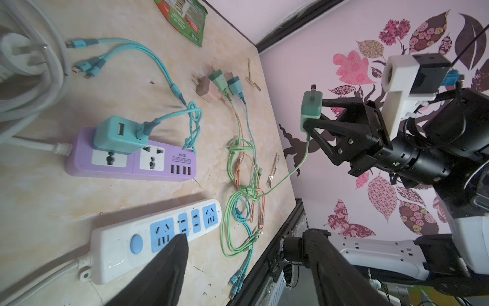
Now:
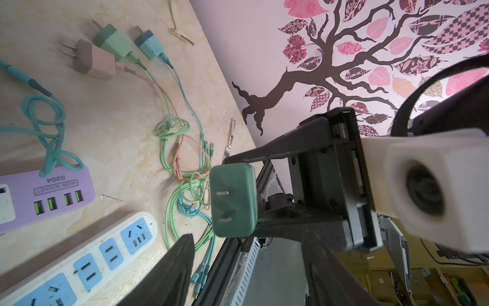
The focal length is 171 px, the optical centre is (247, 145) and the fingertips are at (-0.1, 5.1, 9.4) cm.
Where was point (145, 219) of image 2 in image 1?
[216, 206]
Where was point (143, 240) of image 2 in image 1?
[212, 221]
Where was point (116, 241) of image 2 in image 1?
[199, 212]
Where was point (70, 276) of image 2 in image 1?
[175, 223]
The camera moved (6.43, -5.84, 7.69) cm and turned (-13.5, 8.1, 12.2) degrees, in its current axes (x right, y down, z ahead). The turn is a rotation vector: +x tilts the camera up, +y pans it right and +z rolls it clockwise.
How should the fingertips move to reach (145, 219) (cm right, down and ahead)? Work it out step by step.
Same point in image 1: (216, 206)
Lens distortion: small
Without the rotation = (216, 206) rotated by (13.5, -8.1, -12.2) degrees = (202, 172)
Parallax in x = 202 - 145 = 57 px
Pixels from centre = 202 - 247 = -45 px
Depth = (focal length × move right - pixels from centre × move ahead) / parallax = (171 × 6.43 - (-45) × 7.69) / 57 = (1099.53 - (-346.05)) / 57 = 1445.58 / 57 = 25.4 cm
Right of the camera ≈ -15.2 cm
Down from the camera ≈ 10.3 cm
Offset = (right, down, depth) - fingertips = (-15.2, 10.3, 25.4) - (-0.1, 5.1, 9.4) = (-15.1, 5.2, 16.0) cm
If I closed now, would that point be between the fingertips? no
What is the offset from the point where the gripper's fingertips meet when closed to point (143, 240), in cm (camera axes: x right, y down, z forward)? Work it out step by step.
Same point in image 1: (212, 221)
Lens distortion: small
Without the rotation = (212, 221) rotated by (13.5, -8.1, -12.2) degrees = (202, 186)
Parallax in x = 202 - 143 = 59 px
Pixels from centre = 202 - 247 = -45 px
Depth = (focal length × move right - pixels from centre × move ahead) / parallax = (171 × 6.43 - (-45) × 7.69) / 59 = (1099.53 - (-346.05)) / 59 = 1445.58 / 59 = 24.5 cm
Right of the camera ≈ -14.9 cm
Down from the camera ≈ 12.7 cm
Offset = (right, down, depth) - fingertips = (-14.9, 12.7, 24.5) - (-0.1, 5.1, 9.4) = (-14.8, 7.6, 15.1) cm
If I closed now, would that point be between the fingertips? no
